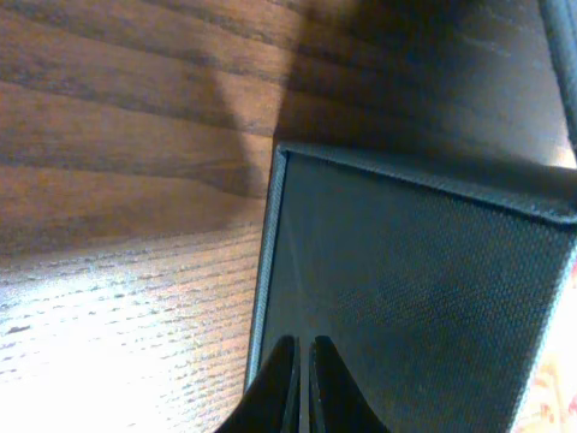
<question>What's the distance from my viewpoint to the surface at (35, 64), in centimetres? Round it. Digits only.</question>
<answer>8</answer>
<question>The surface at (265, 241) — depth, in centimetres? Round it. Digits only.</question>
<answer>12</answer>
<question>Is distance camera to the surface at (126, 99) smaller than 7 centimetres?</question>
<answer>no</answer>
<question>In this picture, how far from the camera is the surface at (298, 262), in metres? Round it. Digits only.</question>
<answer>0.11</answer>
